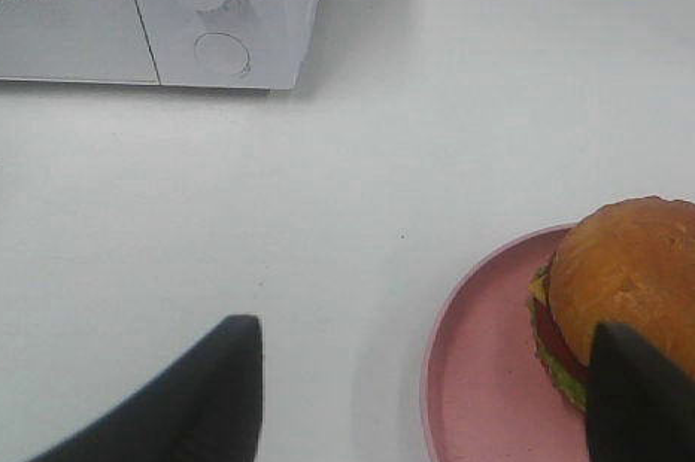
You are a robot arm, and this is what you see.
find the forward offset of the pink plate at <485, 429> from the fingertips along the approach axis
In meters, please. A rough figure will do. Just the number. 0.18
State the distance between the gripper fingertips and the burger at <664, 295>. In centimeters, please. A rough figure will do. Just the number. 19
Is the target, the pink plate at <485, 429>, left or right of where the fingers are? right
